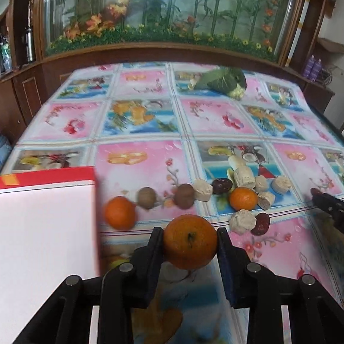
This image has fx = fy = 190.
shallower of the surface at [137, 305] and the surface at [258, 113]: the surface at [137, 305]
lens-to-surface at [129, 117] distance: 312 mm
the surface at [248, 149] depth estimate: 276 mm
